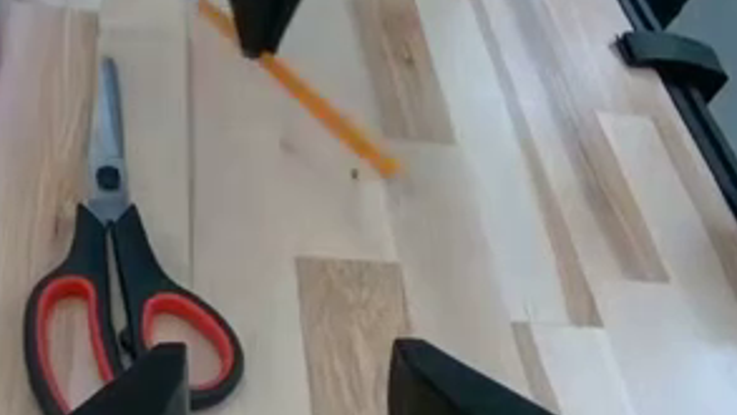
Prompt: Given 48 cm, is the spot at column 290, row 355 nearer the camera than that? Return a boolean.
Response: true

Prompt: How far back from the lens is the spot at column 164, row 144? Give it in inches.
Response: 14.0 in

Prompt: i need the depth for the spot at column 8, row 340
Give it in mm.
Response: 273 mm

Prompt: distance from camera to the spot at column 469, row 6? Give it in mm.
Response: 501 mm

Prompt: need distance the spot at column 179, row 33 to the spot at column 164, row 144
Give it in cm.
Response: 7.9 cm

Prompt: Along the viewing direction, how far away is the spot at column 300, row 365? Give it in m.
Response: 0.306 m

